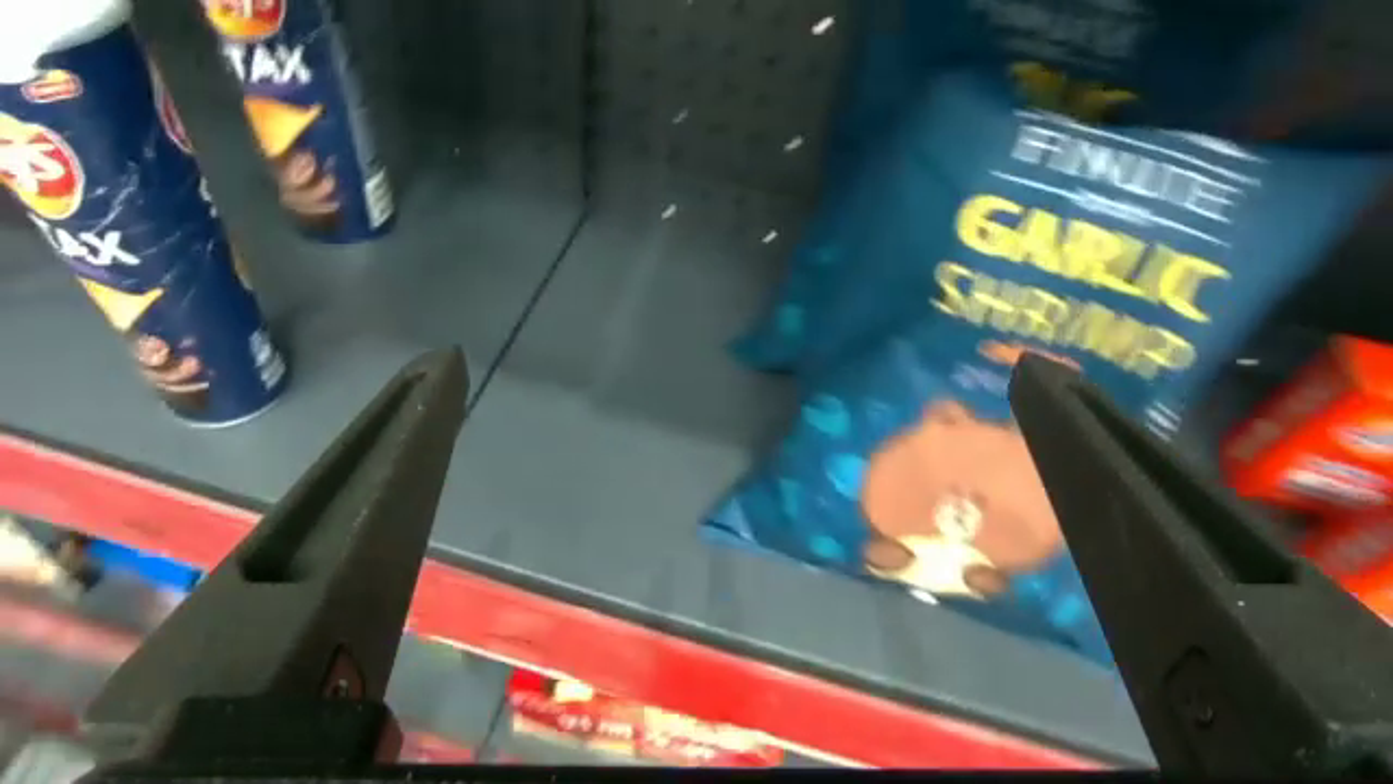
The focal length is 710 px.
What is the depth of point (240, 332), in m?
0.36
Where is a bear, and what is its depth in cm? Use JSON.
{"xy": [954, 501], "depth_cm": 29.6}
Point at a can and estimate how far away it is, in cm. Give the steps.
Location: (277, 33)
Edges: (255, 132), (360, 89)
Span in the image = sqrt((360 - 255)**2 + (132 - 89)**2) = 113 px
Real span ~ 6.4 cm
Depth = focal length * real span / span in the image = 710 * 6.4 / 113 = 40.2 cm
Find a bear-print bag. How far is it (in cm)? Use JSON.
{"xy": [1071, 240], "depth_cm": 28.8}
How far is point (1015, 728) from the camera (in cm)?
32.3
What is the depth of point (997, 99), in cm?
28.4
